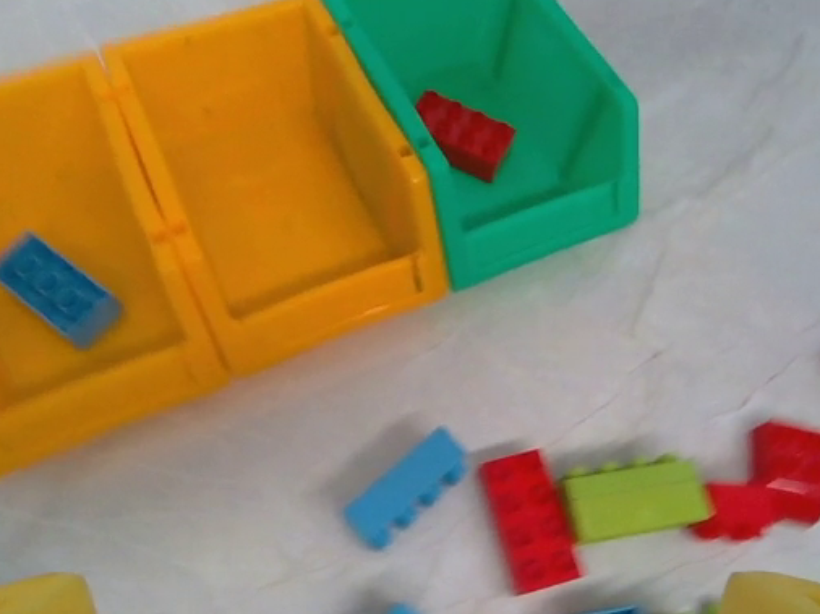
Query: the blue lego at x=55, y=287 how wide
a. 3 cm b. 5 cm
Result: a
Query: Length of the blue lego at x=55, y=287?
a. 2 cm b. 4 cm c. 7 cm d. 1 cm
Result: c
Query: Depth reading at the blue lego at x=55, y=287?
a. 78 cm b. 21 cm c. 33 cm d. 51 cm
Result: c
